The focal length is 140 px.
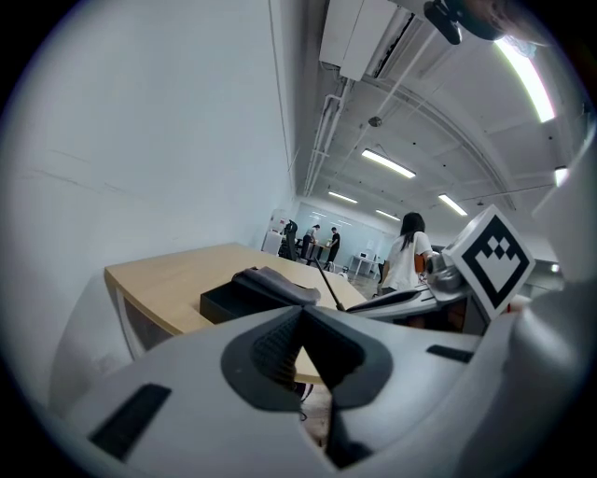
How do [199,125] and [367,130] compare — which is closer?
[199,125]

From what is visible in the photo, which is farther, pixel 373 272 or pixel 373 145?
pixel 373 272

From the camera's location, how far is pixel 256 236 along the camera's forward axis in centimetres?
184.8

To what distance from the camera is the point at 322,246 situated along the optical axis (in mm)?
4435

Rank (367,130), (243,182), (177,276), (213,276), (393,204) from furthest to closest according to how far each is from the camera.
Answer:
(393,204) → (367,130) → (243,182) → (213,276) → (177,276)

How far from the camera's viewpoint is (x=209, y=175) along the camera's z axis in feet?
2.088

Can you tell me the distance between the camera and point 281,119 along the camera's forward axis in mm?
1241

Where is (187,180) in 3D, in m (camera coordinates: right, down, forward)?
(-0.498, -0.260, 0.499)

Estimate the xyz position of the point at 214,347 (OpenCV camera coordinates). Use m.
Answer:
(-0.039, 0.050, 0.049)

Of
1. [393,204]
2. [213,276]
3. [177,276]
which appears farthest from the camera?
[393,204]

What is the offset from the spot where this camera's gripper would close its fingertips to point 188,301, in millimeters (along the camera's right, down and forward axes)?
(-306, 113, 194)

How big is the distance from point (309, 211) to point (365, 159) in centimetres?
224.4

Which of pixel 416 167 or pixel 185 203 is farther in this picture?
pixel 416 167

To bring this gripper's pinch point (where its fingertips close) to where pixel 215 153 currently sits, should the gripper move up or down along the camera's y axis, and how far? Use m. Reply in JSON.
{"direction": "up", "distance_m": 0.507}

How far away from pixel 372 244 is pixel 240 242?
4.407 meters

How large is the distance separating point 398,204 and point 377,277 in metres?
2.782

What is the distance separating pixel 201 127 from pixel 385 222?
209.77 inches

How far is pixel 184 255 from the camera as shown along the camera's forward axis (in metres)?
0.558

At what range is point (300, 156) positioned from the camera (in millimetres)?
3021

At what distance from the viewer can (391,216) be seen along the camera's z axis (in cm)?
444.7

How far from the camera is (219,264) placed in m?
0.616

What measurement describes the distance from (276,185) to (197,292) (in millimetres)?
1942

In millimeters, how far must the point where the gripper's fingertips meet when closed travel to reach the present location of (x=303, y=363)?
252

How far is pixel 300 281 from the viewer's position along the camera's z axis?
0.742 metres

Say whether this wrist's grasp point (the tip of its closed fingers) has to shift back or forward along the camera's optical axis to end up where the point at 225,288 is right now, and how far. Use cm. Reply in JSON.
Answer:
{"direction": "forward", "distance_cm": 24.8}

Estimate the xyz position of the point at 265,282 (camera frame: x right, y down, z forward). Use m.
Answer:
(-0.104, 0.132, 0.412)

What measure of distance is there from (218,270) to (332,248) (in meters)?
4.116
